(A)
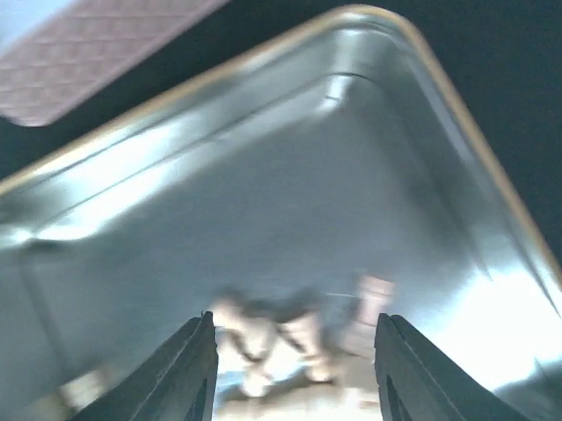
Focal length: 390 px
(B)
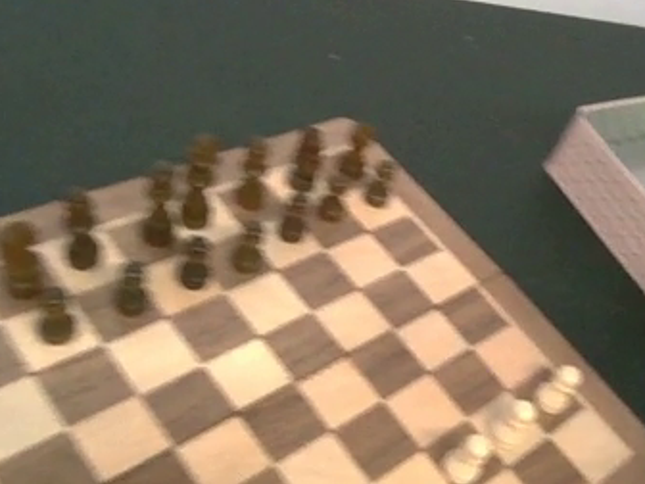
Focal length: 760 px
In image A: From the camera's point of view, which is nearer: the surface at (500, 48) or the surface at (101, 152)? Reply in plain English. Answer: The surface at (101, 152) is nearer.
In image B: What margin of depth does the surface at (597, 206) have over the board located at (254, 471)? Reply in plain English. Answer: I'd say 18.2 centimetres.
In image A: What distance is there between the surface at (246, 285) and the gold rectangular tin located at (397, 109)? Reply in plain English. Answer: Just about 10.1 centimetres.
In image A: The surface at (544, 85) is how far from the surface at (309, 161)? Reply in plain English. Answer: roughly 11.4 centimetres
